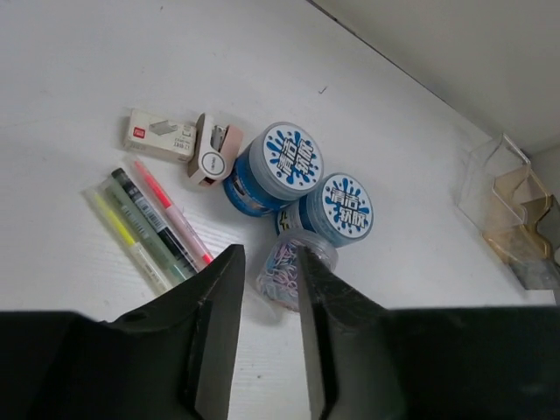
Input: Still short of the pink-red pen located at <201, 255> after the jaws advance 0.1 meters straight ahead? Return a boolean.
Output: false
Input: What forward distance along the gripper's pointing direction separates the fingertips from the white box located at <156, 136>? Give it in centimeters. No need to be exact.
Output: 14 centimeters
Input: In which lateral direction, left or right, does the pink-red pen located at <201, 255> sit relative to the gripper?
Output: left
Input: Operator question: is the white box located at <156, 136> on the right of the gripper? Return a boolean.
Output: false
